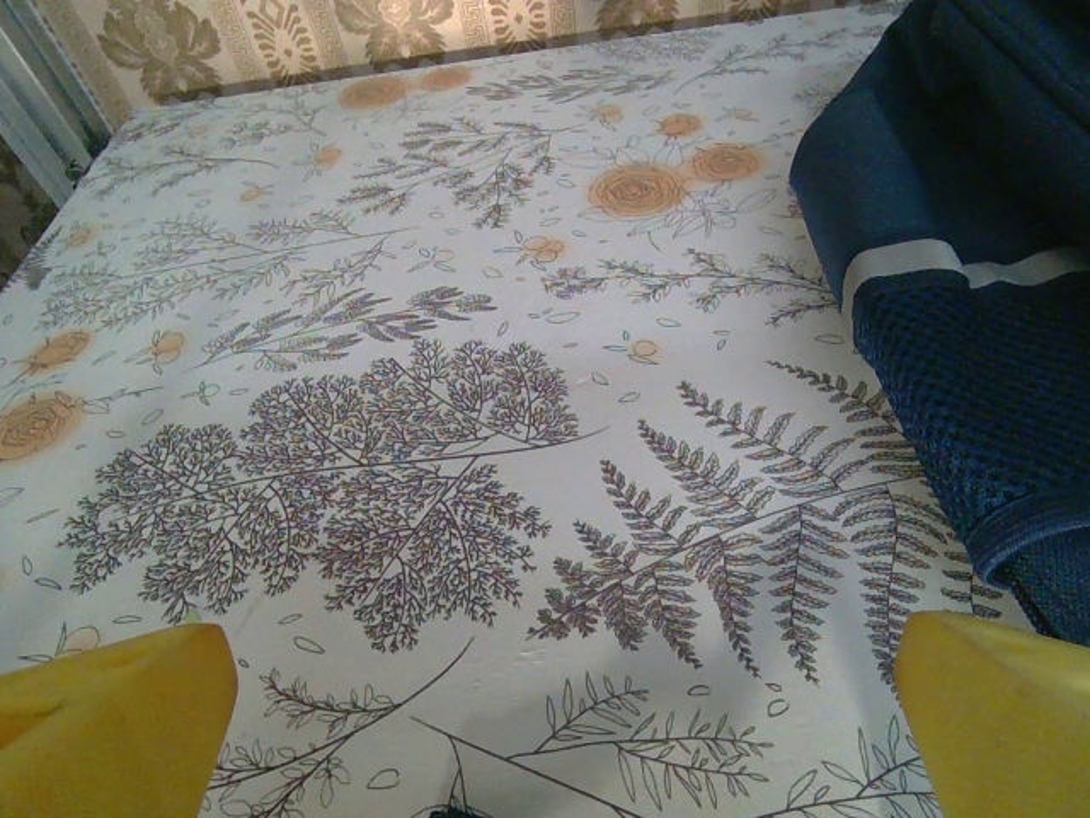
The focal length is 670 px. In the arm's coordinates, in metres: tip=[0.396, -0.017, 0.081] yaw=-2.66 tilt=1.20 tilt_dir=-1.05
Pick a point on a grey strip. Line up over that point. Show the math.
Grey strip: pixel (925, 254)
Spot straight below the gripper: (594, 773)
Offset right in the picture ≈ 0.093 m
Offset up in the picture ≈ 0.105 m
Picture right, in the arm's axes = (cos(yaw), sin(yaw)) = (cos(-2.66), sin(-2.66)) = (-0.886, -0.463)
Picture up, in the arm's axes = (-sin(yaw), cos(yaw)) = (0.463, -0.886)
Move = offset right × picture right + offset up × picture up = 0.093 × (-0.886, -0.463) + 0.105 × (0.463, -0.886) = (-0.034, -0.136) m
New position = tip + move = (0.396, -0.017) + (-0.034, -0.136) = (0.362, -0.153) m
Distance to move = √((-0.034)² + (-0.136)²) = 0.140 m
Lined up to begin with (within 0.02 m)? 0.140 ≥ 0.02, so no
